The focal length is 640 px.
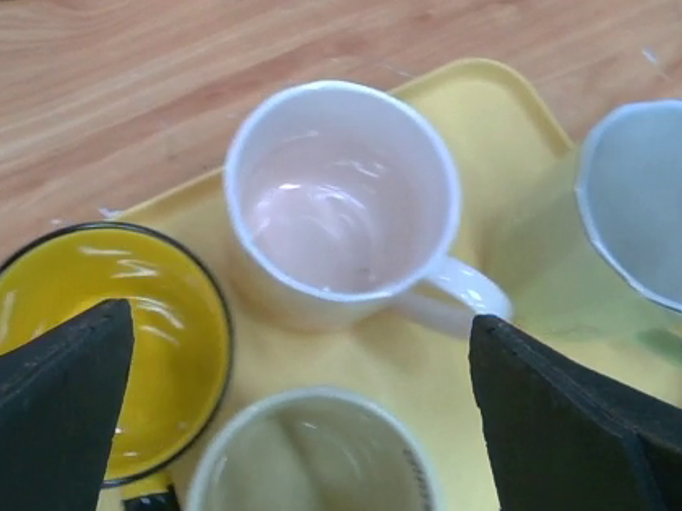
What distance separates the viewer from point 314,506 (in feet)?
0.913

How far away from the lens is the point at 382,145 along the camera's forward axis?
267 mm

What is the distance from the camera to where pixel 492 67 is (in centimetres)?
35.9

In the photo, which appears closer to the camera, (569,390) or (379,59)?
(569,390)

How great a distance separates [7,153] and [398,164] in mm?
193

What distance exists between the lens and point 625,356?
0.333 m

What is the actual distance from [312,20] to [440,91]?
8.4 centimetres

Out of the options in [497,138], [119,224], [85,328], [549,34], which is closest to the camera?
[85,328]

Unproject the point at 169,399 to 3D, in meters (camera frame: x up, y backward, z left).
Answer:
(-0.063, -0.275, 0.075)

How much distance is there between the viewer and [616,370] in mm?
331

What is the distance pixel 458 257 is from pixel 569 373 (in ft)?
0.743

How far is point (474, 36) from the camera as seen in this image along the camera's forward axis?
377mm

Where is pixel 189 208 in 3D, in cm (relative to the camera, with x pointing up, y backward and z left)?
(2.3, -31.0, 7.5)

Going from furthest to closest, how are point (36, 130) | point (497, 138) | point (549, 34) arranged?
point (549, 34) > point (497, 138) > point (36, 130)

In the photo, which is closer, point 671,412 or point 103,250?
point 671,412

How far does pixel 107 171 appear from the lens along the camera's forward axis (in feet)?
1.020

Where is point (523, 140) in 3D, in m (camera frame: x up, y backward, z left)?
(0.064, -0.359, -0.101)

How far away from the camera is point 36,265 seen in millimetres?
212

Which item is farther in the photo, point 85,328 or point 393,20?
point 393,20

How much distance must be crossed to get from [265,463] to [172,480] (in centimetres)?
7.9

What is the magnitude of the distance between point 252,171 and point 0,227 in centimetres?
13.2

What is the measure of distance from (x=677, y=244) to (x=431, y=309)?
103mm

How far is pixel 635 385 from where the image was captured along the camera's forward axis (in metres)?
0.331
